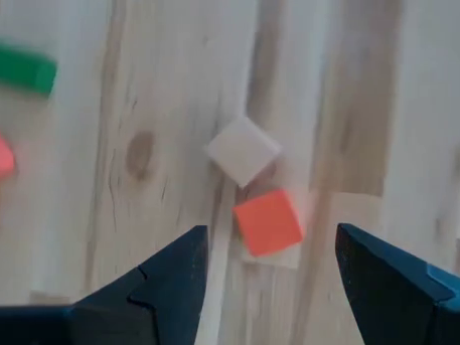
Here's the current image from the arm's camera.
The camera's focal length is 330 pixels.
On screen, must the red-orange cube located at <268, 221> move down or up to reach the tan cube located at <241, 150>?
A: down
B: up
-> B
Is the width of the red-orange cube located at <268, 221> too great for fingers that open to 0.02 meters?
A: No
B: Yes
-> B
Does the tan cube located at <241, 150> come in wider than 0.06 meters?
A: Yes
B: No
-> B
